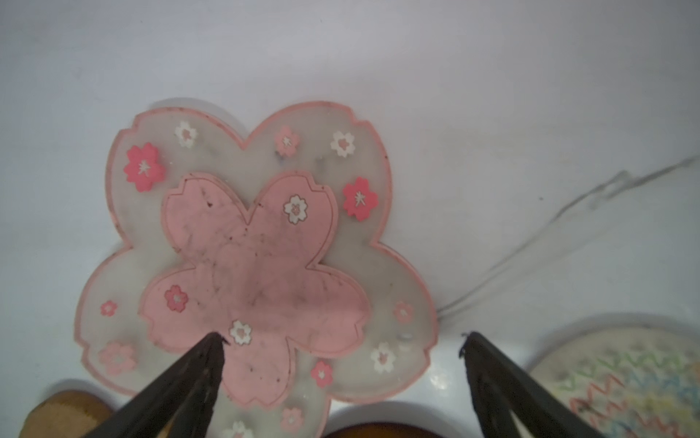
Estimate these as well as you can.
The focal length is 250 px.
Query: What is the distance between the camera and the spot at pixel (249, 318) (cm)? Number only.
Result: 10.8
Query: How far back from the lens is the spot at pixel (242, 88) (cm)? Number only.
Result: 9.9
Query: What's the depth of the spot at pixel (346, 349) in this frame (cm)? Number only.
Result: 10.7
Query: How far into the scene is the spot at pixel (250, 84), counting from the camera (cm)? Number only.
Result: 9.9
